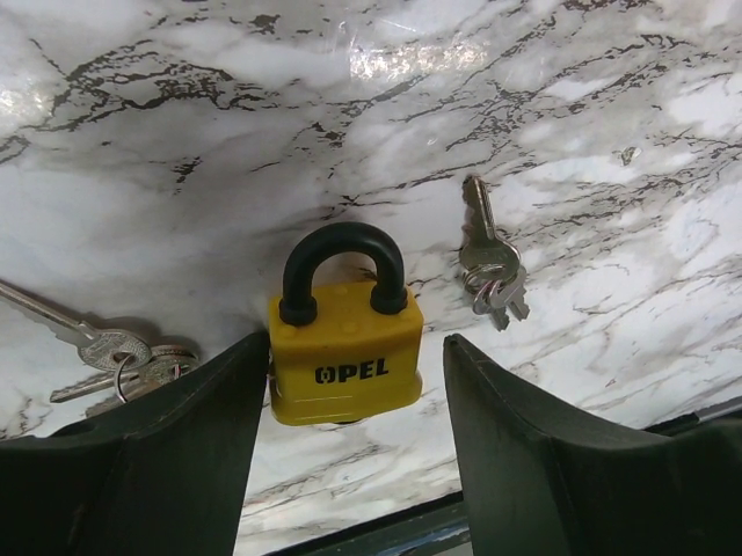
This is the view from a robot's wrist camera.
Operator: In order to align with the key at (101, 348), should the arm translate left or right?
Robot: left
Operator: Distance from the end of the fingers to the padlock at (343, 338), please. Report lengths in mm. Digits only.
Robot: 25
